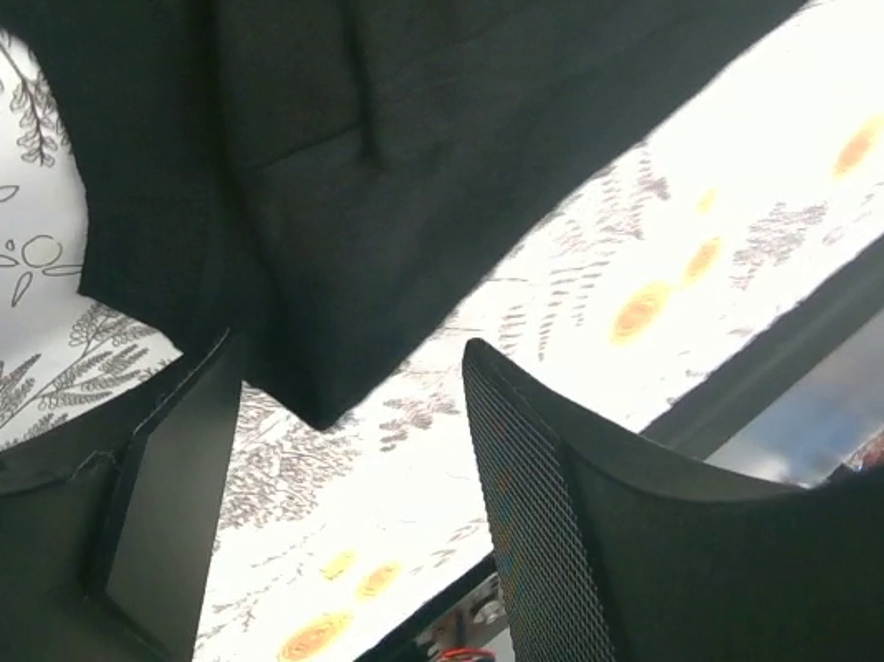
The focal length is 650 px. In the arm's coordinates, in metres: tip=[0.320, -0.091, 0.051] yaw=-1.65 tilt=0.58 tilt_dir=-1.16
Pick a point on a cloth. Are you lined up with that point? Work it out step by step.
Cloth: pixel (320, 139)
Going straight down, the gripper lands at: (323, 321)
Error right in the image ≈ 0.003 m
Error up in the image ≈ 0.044 m
Image right, in the arm's axes = (cos(yaw), sin(yaw)) = (cos(-1.65), sin(-1.65)) = (-0.079, -0.997)
Image up, in the arm's axes = (-sin(yaw), cos(yaw)) = (0.997, -0.079)
Move = error right × image right + error up × image up = 0.003 × (-0.079, -0.997) + 0.044 × (0.997, -0.079) = (0.044, -0.006) m
Goal = tip + move = (0.320, -0.091) + (0.044, -0.006) = (0.364, -0.097) m
Length of the move = √(0.044² + (-0.006)²) = 0.044 m
Lined up (within 0.02 m)? 0.044 ≥ 0.02, so no
